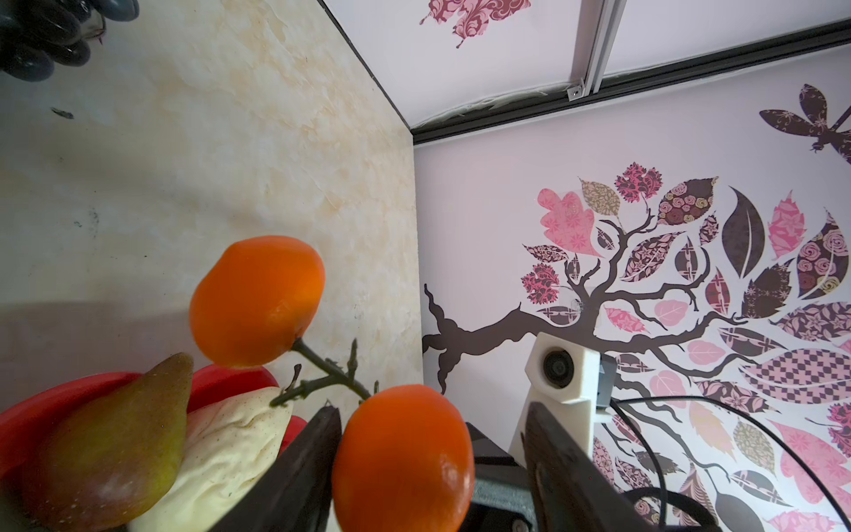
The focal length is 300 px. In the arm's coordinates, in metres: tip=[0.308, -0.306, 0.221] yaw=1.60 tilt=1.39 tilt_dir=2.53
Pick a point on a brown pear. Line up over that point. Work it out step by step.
Brown pear: pixel (102, 470)
Spot straight below the gripper: (134, 419)
Offset right in the picture: about -0.006 m
Offset up in the picture: about -0.017 m
Picture right, in the arm's axes = (cos(yaw), sin(yaw)) = (cos(1.60), sin(1.60)) = (-0.029, 1.000)
Picture up, in the arm's axes = (-sin(yaw), cos(yaw)) = (-1.000, -0.029)
Move = offset right * picture right + offset up * picture up = -0.006 * (-0.029, 1.000) + (-0.017) * (-1.000, -0.029) = (0.017, -0.006) m
New position = tip + move = (0.308, -0.306) + (0.017, -0.006) = (0.325, -0.312) m
Length of the move = sqrt(0.017^2 + (-0.006)^2) = 0.018 m
Lined up already (within 0.02 m)? 0.018 < 0.02, so yes
